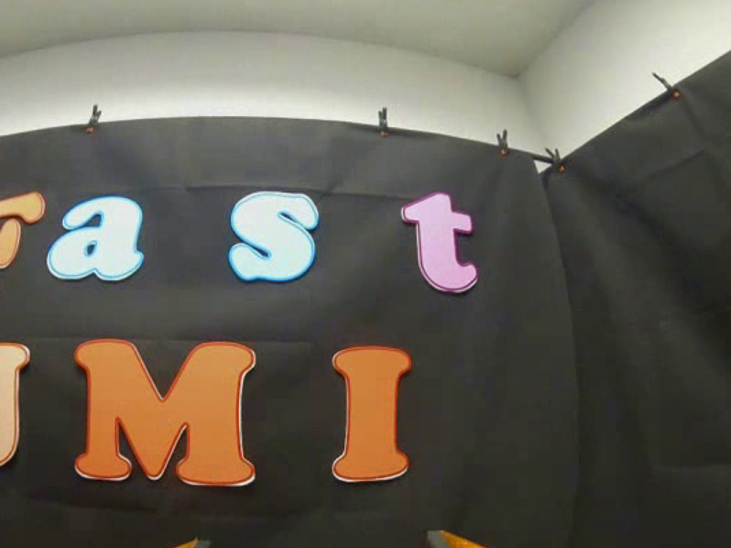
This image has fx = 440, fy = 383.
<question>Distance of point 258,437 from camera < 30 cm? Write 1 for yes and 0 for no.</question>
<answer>0</answer>
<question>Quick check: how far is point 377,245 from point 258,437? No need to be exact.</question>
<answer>About 57 cm</answer>
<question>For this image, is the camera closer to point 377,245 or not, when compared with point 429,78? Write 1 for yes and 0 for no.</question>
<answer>1</answer>
